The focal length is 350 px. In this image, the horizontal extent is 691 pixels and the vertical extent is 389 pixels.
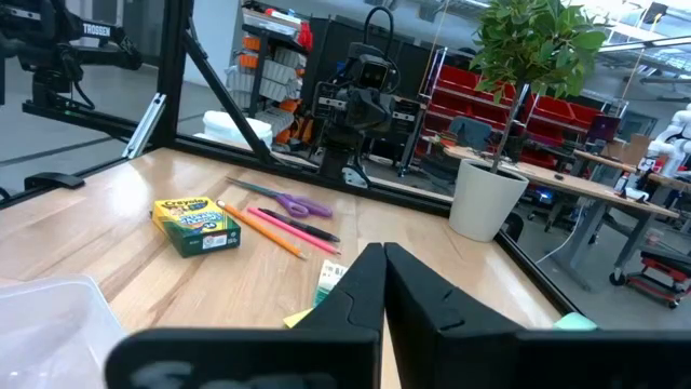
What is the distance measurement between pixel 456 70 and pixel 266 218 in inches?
171.62

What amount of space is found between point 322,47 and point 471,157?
276.0 centimetres

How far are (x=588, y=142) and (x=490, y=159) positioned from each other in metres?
1.893

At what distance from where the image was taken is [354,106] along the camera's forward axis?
0.553 metres

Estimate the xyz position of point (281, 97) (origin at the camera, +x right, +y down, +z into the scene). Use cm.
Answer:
(-50.6, -76.6, 272.0)

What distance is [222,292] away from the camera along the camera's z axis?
0.357 metres

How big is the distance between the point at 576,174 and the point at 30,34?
13.823 feet

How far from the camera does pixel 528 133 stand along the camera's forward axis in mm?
3767

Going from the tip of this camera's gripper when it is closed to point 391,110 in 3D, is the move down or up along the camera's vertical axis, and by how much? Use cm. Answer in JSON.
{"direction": "up", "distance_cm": 15.5}

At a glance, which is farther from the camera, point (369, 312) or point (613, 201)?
point (613, 201)

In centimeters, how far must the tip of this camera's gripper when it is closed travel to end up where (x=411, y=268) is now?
2.5

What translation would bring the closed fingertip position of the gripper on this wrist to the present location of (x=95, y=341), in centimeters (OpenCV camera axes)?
(-20.3, 9.4, 15.6)

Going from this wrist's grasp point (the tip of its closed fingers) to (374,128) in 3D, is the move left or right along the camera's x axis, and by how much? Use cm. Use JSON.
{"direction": "right", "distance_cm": 3.3}

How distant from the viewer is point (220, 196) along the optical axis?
1.878ft

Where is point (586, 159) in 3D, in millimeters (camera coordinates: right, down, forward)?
(2480, -378, 3559)

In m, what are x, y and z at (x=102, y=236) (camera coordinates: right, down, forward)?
(-0.276, 0.045, 0.391)

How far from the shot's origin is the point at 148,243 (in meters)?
0.401

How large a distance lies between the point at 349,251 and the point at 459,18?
4.743 metres

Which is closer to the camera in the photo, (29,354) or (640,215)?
(29,354)

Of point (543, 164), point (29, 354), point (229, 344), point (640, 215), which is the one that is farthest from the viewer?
point (543, 164)

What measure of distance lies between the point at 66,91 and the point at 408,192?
29.78 inches

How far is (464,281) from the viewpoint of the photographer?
51.5 cm

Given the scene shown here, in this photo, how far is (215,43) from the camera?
15.001ft

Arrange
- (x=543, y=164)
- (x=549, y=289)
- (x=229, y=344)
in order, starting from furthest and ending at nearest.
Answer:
(x=543, y=164), (x=549, y=289), (x=229, y=344)

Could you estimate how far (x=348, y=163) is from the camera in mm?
769

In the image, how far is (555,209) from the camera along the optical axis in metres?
3.811

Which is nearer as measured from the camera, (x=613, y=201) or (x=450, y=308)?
(x=450, y=308)
